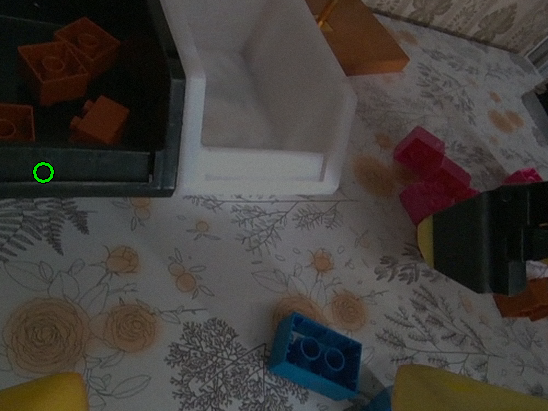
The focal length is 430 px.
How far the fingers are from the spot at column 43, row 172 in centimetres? 16.6 cm
